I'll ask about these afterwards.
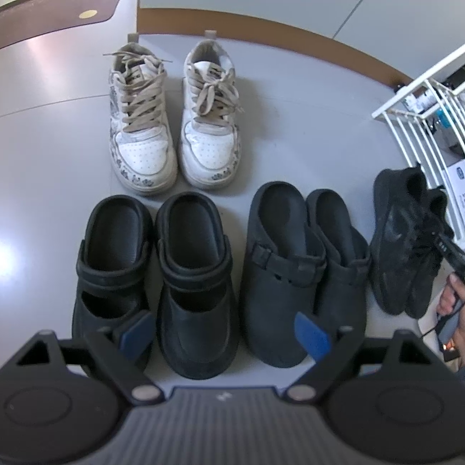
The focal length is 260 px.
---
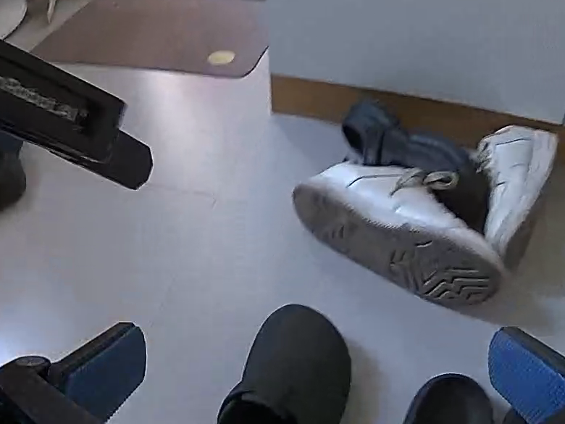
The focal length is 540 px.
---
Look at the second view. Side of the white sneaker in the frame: right.
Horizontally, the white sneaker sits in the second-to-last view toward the left.
